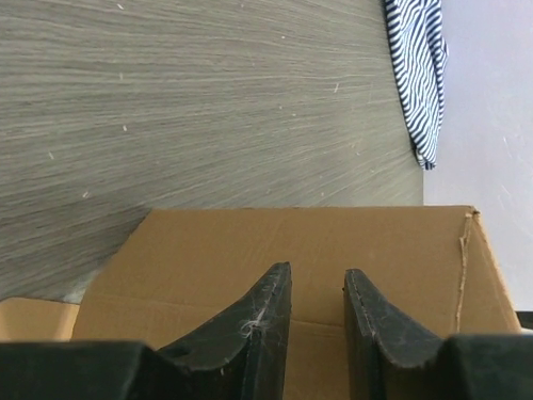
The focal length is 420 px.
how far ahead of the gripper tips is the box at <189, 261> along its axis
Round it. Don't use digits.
Three centimetres.

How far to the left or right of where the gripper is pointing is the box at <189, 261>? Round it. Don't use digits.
Six centimetres to the left.

